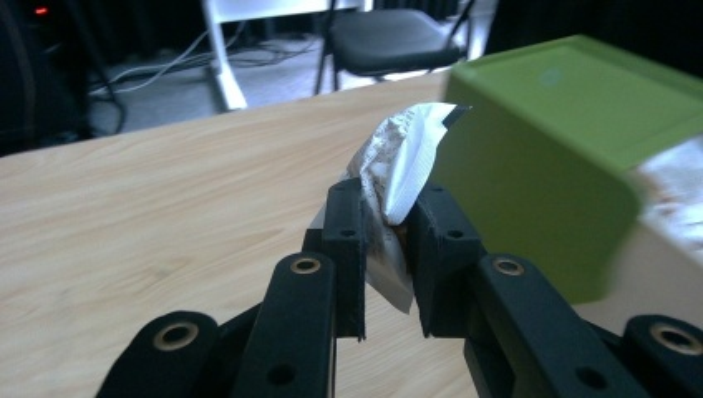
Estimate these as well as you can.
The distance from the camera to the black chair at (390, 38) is 102.9 centimetres.
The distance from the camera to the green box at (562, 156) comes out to 18.1 centimetres.
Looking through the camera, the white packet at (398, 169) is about 9.7 centimetres away.
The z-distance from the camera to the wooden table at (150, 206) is 31.2 centimetres.
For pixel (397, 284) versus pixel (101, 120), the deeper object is pixel (101, 120).
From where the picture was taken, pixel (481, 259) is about 7.5 centimetres away.
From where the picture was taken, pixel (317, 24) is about 208.7 centimetres away.
